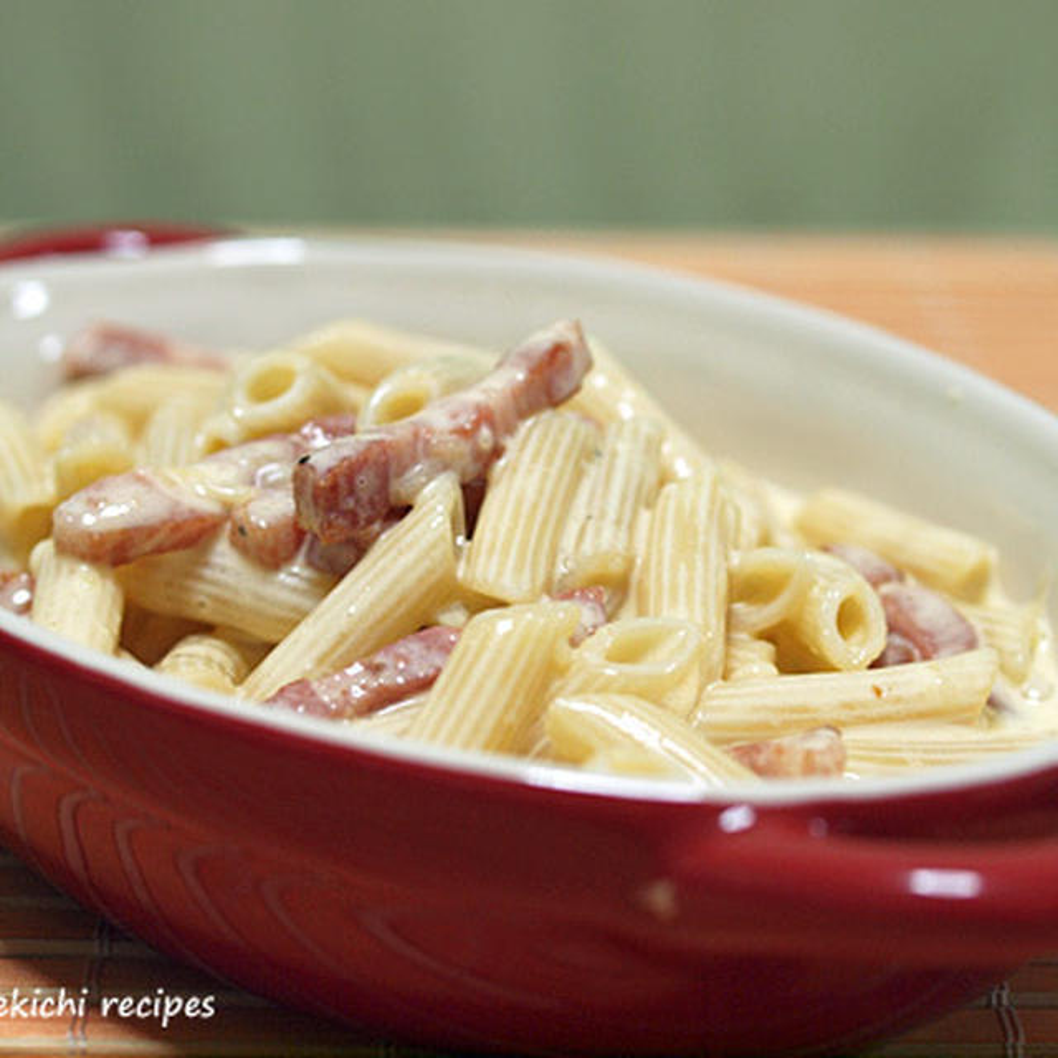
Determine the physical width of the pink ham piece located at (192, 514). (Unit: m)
Around 0.010 m
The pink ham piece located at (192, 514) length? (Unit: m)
Around 0.043 m
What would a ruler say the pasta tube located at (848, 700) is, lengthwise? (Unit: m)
Around 0.039 m
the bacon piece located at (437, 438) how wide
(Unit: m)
Around 0.011 m
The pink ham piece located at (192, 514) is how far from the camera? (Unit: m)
Around 0.367 m
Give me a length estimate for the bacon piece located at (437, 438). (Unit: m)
Around 0.044 m
